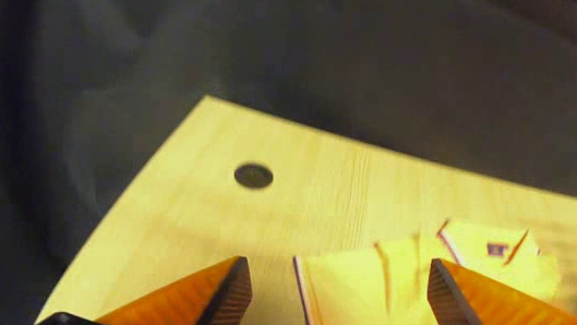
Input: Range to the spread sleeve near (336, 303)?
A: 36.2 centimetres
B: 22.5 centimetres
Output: A
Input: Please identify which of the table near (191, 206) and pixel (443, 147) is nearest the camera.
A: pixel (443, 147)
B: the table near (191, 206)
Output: B
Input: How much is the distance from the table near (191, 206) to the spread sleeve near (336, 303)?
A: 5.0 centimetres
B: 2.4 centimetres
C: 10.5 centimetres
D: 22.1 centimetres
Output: D
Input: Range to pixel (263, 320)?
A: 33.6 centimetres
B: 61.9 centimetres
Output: A
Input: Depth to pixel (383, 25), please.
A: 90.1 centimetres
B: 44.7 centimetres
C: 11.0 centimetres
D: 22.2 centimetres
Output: B
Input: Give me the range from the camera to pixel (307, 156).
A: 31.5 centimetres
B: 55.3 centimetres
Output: B
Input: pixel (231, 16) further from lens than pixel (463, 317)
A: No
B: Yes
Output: B
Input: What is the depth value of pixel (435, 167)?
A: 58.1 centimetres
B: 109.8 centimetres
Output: A
